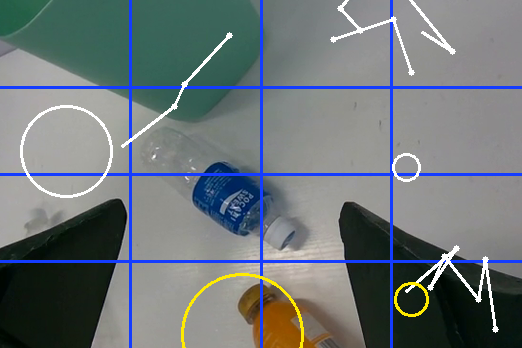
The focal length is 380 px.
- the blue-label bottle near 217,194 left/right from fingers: 0.9 in to the left
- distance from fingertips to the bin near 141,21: 9.5 in
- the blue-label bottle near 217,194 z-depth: 15.7 in
